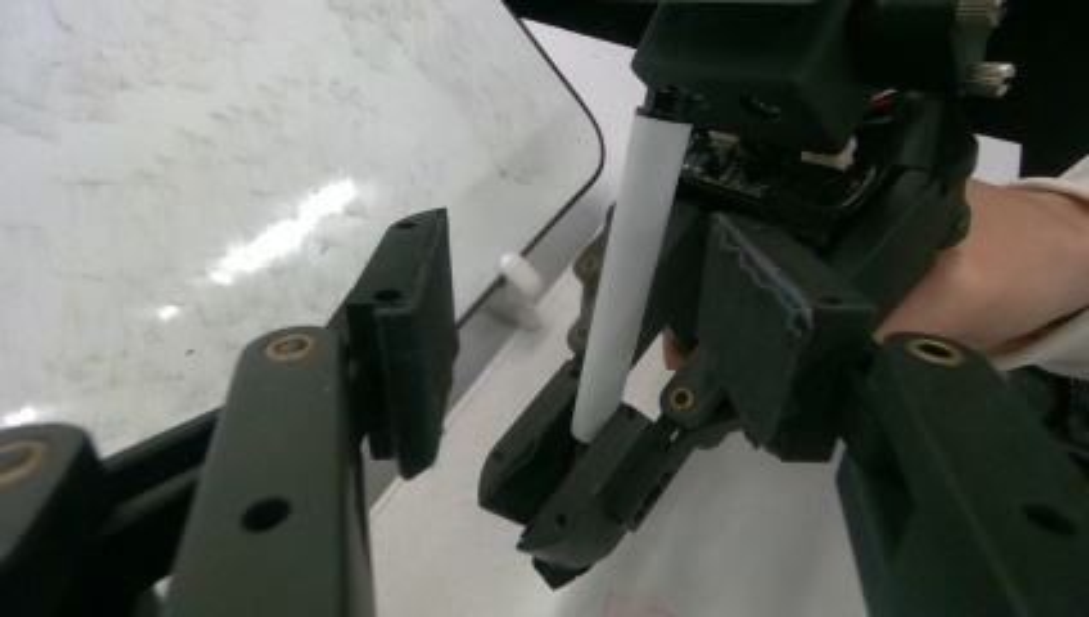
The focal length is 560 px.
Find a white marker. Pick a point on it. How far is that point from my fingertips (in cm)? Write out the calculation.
Where the fingertips would meet: pixel (569, 284), depth ≈ 10.8 cm
White marker: pixel (622, 271), depth ≈ 12.1 cm
Ahead = object depth - fingertip depth = 12.1 - 10.8 = 1.3 cm
Right of the fingertips ≈ 1.2 cm
Down from the fingertips ≈ -0.4 cm
Straight-line distance = √(ahead² + right² + down²) = √(1.3² + 1.2² + (-0.4)²) = 1.8 cm
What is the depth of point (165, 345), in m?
0.169
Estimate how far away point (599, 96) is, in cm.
42.3
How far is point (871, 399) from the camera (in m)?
0.073
